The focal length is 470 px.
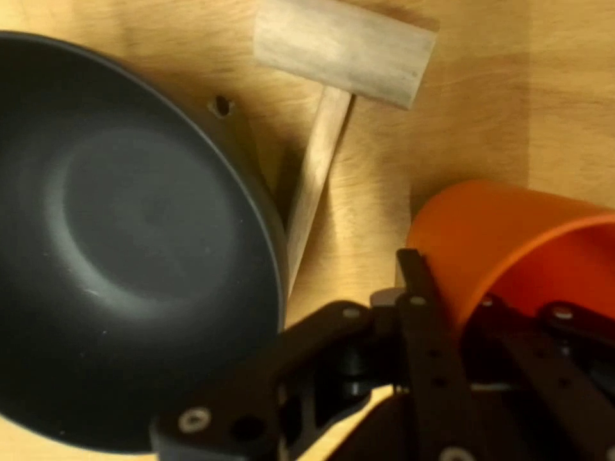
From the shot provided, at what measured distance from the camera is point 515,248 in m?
0.116

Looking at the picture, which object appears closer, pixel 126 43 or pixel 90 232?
pixel 126 43

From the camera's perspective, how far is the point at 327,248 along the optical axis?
236 mm

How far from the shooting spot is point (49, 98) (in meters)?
0.207

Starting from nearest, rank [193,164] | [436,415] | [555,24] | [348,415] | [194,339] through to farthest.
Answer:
[436,415]
[348,415]
[555,24]
[193,164]
[194,339]

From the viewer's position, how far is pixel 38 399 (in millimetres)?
228

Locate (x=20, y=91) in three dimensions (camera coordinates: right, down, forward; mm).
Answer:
(-115, -56, 200)

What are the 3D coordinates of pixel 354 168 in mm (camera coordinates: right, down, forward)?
(22, -29, 218)

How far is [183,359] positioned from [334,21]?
0.591ft

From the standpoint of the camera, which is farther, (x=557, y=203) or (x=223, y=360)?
(x=223, y=360)

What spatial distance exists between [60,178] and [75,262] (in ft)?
0.151

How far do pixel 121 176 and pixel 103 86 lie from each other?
0.173 feet

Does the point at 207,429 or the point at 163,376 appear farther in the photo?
the point at 163,376

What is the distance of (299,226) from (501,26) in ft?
0.391

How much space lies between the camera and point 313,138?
0.659ft

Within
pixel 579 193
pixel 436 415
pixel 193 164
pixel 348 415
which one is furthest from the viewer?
pixel 193 164

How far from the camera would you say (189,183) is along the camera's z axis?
0.770 feet

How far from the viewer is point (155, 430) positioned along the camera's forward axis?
82mm

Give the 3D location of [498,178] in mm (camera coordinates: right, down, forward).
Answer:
(85, -23, 204)

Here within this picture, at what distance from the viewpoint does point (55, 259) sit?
25.7 cm

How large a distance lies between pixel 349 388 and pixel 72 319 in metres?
0.192

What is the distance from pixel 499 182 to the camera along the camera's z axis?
0.191 meters
